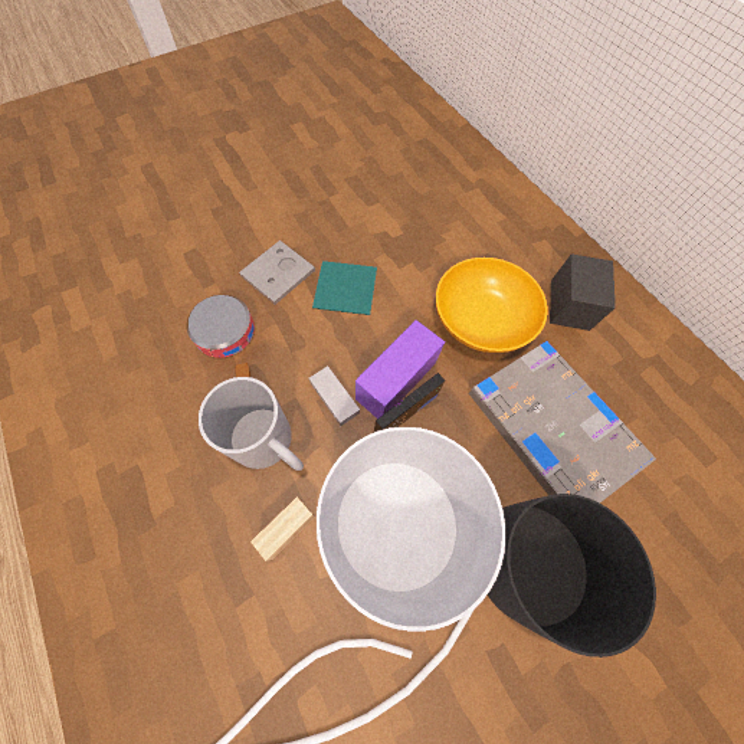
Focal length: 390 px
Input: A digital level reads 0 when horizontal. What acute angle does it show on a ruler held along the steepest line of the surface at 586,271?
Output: About 0 degrees
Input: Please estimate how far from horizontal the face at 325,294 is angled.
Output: About 0 degrees
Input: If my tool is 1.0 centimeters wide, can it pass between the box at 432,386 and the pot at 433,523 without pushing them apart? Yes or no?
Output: Yes
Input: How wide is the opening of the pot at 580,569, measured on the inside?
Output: About 11.8 centimeters
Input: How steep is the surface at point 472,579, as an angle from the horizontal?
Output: About 86 degrees
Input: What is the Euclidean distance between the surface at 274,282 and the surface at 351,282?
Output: About 11.5 centimeters
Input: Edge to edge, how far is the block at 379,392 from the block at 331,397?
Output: About 0.6 centimeters
